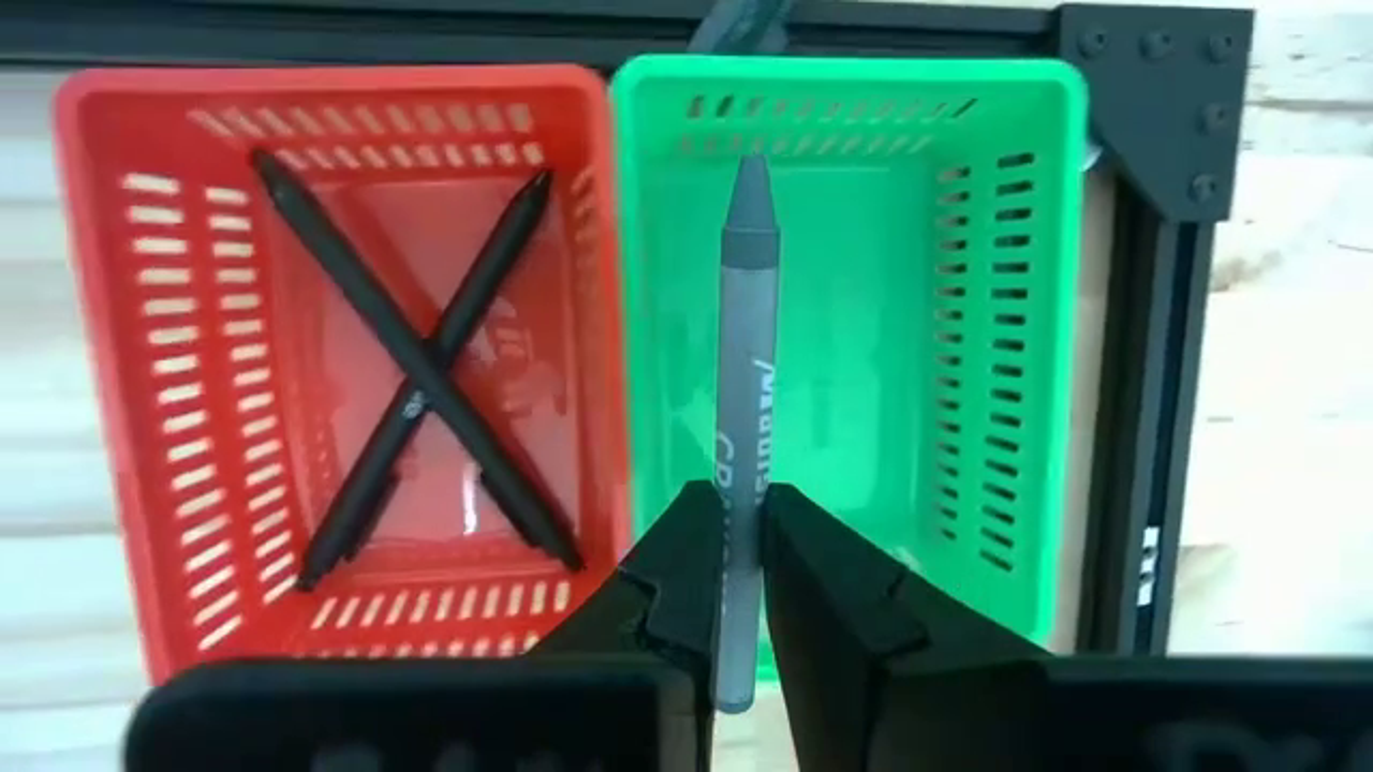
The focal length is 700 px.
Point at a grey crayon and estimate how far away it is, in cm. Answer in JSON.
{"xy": [743, 322], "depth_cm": 9.1}
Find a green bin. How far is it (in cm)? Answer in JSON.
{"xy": [1009, 322], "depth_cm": 19.1}
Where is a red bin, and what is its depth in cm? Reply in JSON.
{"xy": [129, 365], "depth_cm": 15.1}
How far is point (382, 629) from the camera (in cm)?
19.8
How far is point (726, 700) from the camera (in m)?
0.106
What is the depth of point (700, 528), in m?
0.087
